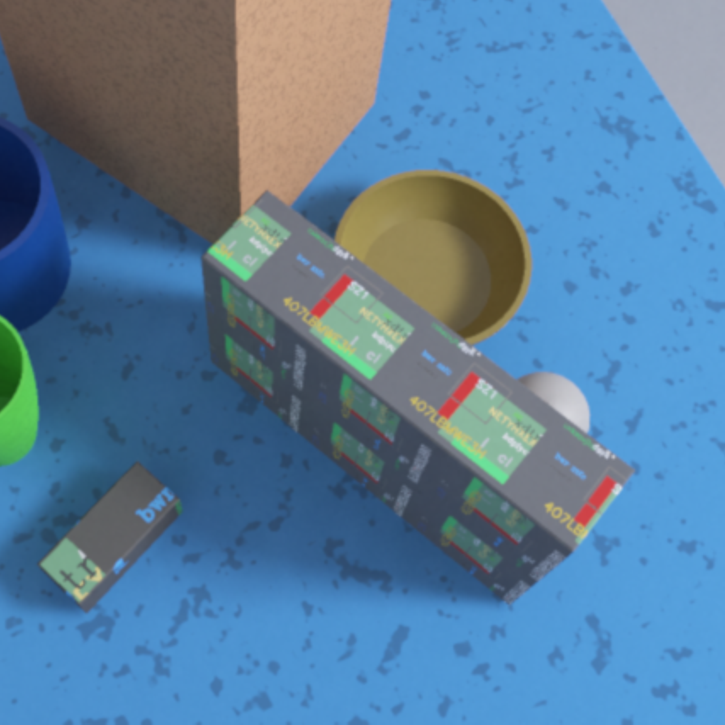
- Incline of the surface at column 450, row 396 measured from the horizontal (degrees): 0
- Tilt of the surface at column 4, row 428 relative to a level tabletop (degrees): 87
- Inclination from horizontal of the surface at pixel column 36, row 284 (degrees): 88
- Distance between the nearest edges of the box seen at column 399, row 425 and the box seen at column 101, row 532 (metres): 0.059
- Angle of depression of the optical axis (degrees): 69
